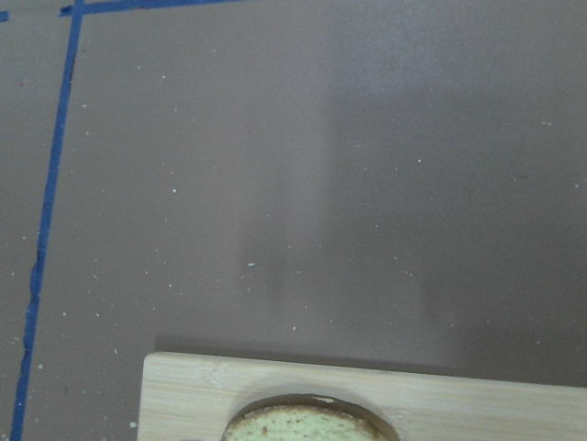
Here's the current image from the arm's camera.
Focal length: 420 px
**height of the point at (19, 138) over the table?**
0.0 centimetres.

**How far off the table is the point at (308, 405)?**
2.7 centimetres.

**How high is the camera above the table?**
27.8 centimetres.

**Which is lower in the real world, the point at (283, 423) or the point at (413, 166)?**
The point at (413, 166).

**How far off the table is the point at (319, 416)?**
3.3 centimetres.

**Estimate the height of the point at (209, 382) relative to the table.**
1.7 centimetres.

